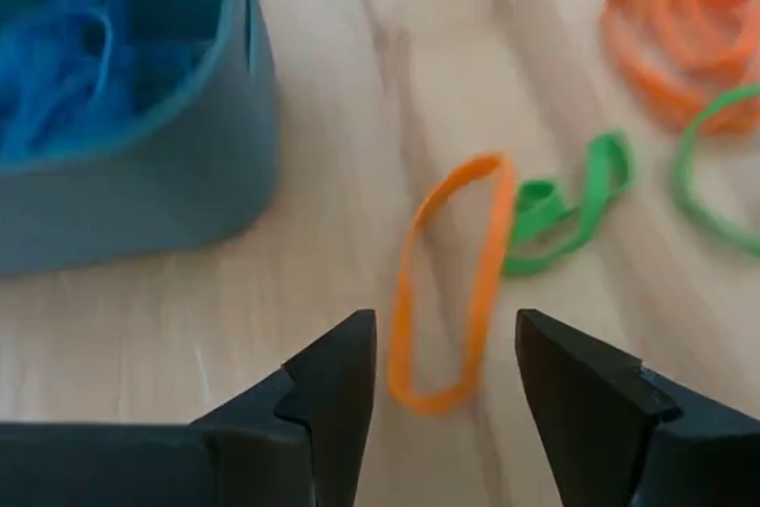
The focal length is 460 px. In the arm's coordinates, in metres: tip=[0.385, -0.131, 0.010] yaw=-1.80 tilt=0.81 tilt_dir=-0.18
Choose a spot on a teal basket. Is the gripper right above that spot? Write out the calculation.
Teal basket: pixel (163, 189)
Going straight down, the gripper lands at: (447, 353)
Offset right in the image ≈ -0.064 m
Offset up in the image ≈ 0.028 m
Image right, in the arm's axes = (cos(yaw), sin(yaw)) = (cos(-1.80), sin(-1.80)) = (-0.227, -0.974)
Image up, in the arm's axes = (-sin(yaw), cos(yaw)) = (0.974, -0.227)
Move = offset right × image right + offset up × image up = -0.064 × (-0.227, -0.974) + 0.028 × (0.974, -0.227) = (0.042, 0.056) m
Goal = tip + move = (0.385, -0.131) + (0.042, 0.056) = (0.427, -0.075) m
Distance to move = √(0.042² + 0.056²) = 0.070 m
Lined up (within 0.02 m)? 0.070 ≥ 0.02, so no
